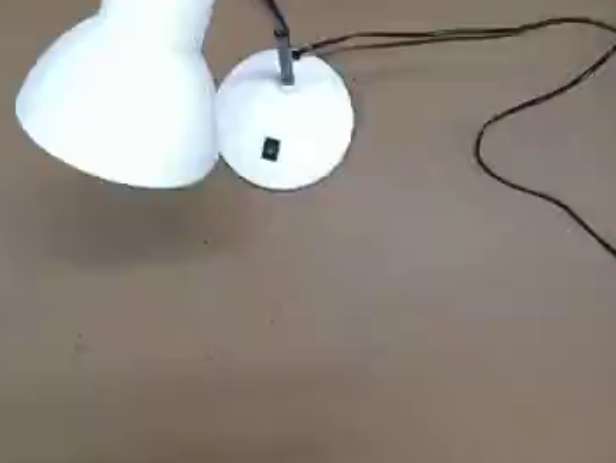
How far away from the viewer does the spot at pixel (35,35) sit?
71.0 centimetres.
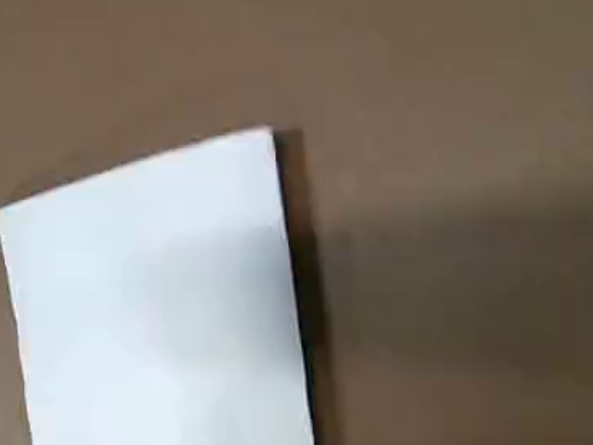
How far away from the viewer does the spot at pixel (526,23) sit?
11.1 centimetres.
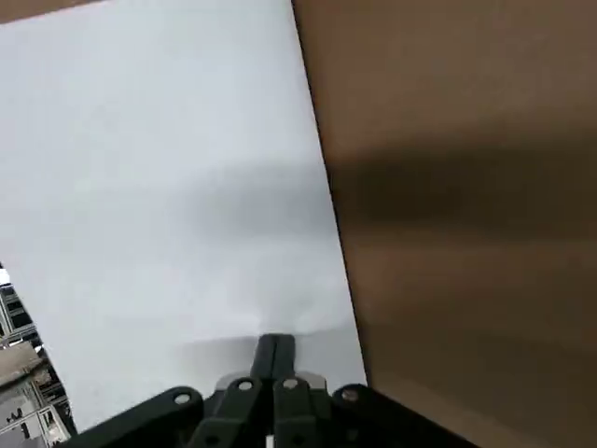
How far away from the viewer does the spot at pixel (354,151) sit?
13.6 centimetres.
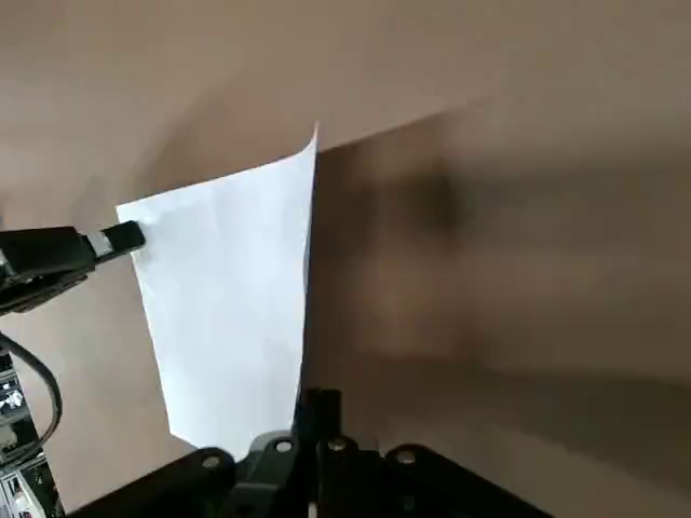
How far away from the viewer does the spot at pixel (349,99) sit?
17.0 centimetres.
